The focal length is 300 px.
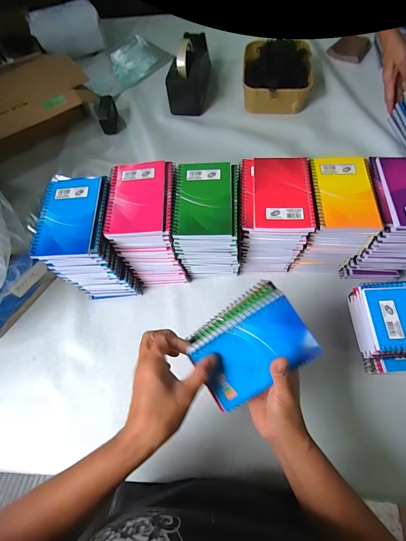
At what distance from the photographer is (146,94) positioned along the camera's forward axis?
0.792m

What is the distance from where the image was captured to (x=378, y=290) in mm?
398

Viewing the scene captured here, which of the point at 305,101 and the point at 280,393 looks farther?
the point at 305,101

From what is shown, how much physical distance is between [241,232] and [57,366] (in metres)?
0.378

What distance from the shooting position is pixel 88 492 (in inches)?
10.68

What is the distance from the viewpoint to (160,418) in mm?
294

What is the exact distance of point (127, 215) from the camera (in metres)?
0.423

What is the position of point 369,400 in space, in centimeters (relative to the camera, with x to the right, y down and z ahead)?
(25.2, 19.8, 44.8)

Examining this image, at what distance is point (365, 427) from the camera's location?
436 mm

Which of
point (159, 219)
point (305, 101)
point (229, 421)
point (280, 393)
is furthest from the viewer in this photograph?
point (305, 101)

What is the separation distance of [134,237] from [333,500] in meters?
0.373

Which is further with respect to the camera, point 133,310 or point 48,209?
point 133,310

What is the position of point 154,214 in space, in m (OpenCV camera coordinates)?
(-0.069, -0.079, 0.420)

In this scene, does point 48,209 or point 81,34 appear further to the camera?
point 81,34

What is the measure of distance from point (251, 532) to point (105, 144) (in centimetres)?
76.7

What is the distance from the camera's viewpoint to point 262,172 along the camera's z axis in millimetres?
439

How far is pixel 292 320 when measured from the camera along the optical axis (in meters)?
0.343

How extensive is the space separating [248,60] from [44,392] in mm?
849

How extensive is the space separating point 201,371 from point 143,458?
98 mm

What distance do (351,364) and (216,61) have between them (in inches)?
38.20

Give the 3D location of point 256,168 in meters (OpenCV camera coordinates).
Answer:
(0.081, -0.153, 0.444)

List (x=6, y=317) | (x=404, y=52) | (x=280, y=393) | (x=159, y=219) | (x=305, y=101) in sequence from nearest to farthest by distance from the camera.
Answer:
(x=280, y=393), (x=159, y=219), (x=6, y=317), (x=404, y=52), (x=305, y=101)

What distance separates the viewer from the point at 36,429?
45.7 centimetres
